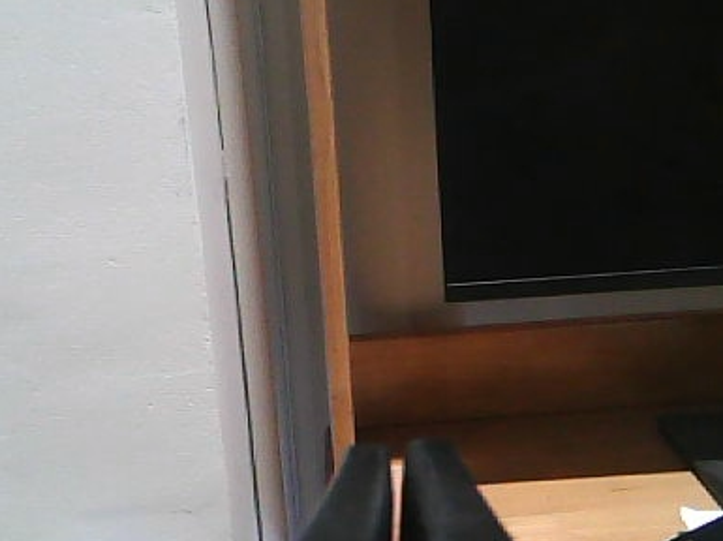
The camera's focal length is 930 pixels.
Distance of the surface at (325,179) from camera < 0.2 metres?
nope
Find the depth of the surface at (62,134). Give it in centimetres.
53.4 centimetres
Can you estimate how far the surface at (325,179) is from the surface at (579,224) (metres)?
0.183 metres
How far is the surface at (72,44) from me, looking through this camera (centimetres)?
52.3 centimetres
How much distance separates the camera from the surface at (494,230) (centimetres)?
61.7 centimetres
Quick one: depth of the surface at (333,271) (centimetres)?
55.7 centimetres
